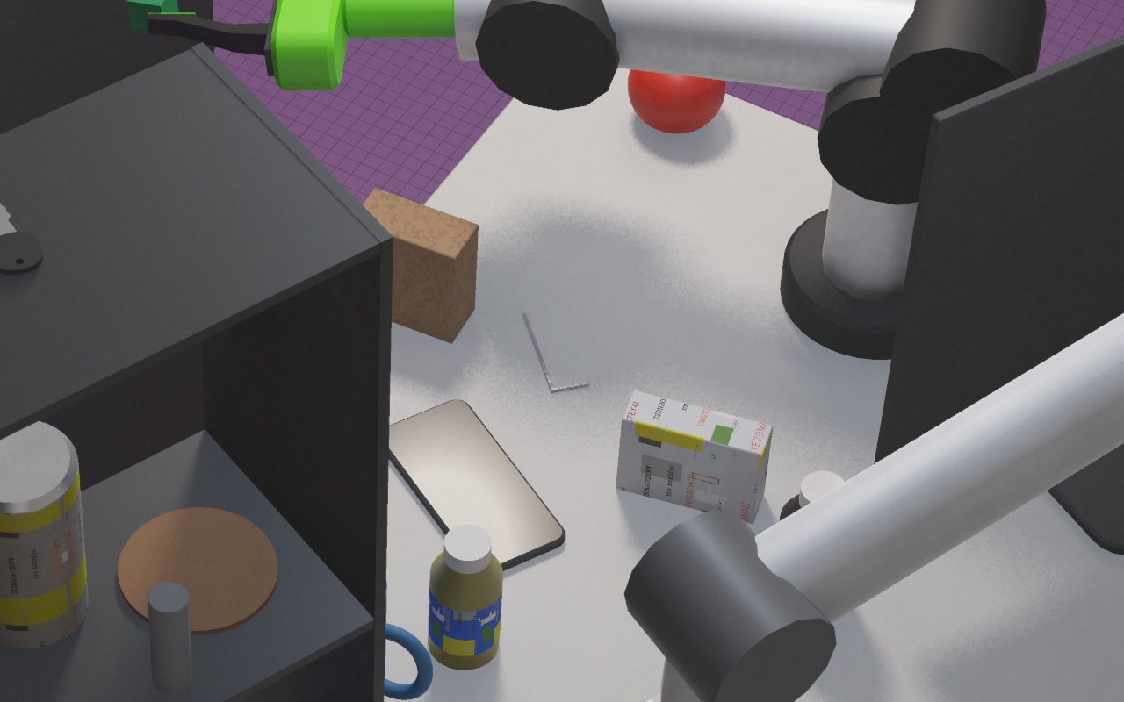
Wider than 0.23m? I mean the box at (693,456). No.
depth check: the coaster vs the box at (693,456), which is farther The box.
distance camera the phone Around 2.47m.
